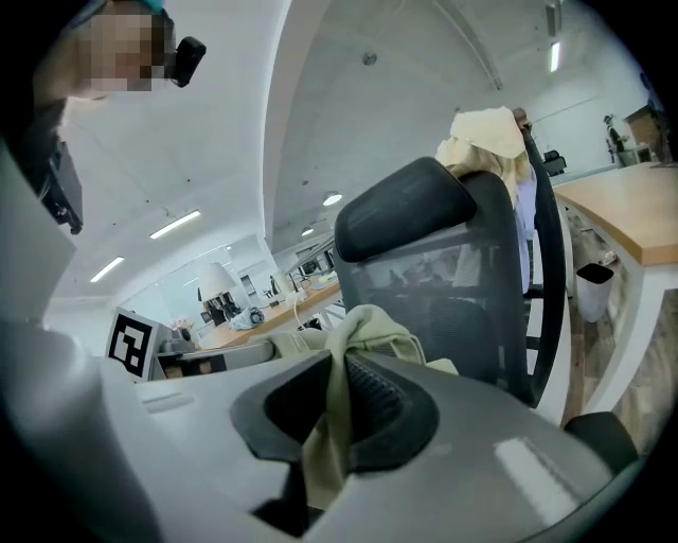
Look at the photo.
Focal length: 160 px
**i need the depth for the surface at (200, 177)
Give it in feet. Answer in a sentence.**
The camera is separated from the surface at (200, 177) by 8.2 feet.

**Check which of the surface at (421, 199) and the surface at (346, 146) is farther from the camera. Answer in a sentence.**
Out of the surface at (421, 199) and the surface at (346, 146), the one further from the camera is the surface at (346, 146).

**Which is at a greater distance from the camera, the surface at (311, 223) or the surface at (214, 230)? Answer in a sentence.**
Of the two, the surface at (311, 223) and the surface at (214, 230), the farther is the surface at (311, 223).

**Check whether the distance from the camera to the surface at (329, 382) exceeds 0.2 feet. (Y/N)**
Y

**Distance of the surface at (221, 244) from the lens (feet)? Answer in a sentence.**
From where the picture was taken, the surface at (221, 244) is about 11.9 feet away.

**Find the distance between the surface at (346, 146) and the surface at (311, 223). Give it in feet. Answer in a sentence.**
Measured in 3D, the distance from the surface at (346, 146) to the surface at (311, 223) is 11.1 feet.

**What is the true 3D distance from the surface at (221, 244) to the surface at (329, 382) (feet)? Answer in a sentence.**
The surface at (329, 382) lies at a distance from the surface at (221, 244) of about 15.5 feet.

